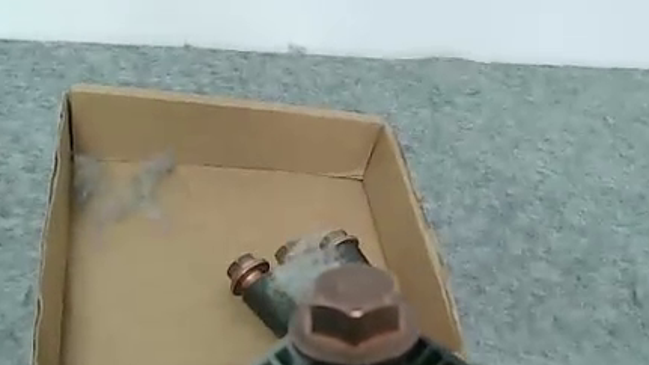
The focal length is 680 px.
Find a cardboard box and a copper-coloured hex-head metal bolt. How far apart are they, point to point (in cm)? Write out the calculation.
Cardboard box: at (142, 326), depth ≈ 34.6 cm
Copper-coloured hex-head metal bolt: at (246, 269), depth ≈ 35.0 cm
Gap in the image plane ≈ 5.9 cm
Depth gap = 35.0 - 34.6 = 0.4 cm
Total distance = √(gap in the image plane² + depth gap²) = √(5.9² + 0.4²) = 5.9 cm
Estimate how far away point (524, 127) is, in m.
0.541
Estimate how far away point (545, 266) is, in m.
0.451
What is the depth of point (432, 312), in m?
0.360
